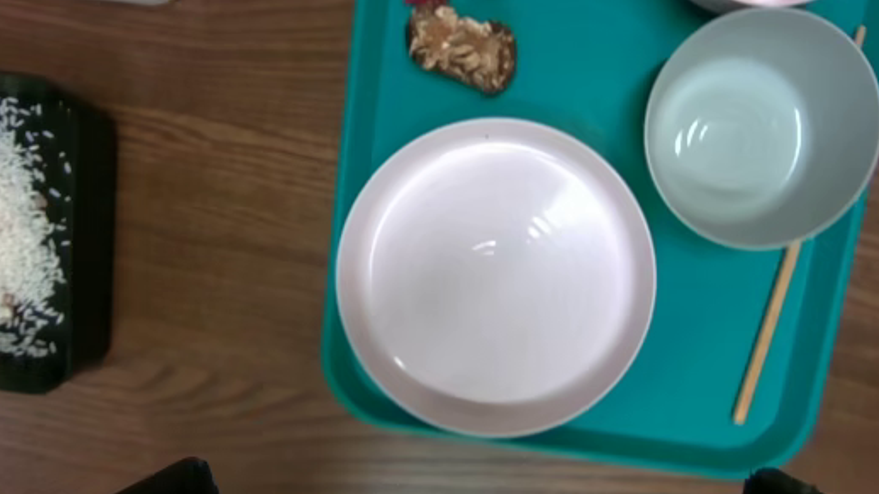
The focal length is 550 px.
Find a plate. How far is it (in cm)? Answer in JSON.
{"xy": [498, 280], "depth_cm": 33.9}
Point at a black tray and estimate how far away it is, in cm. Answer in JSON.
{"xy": [78, 124], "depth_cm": 30.9}
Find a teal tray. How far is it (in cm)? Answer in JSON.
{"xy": [599, 38], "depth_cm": 32.0}
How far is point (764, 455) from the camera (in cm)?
33.5
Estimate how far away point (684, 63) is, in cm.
28.8
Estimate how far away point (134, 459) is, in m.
0.374
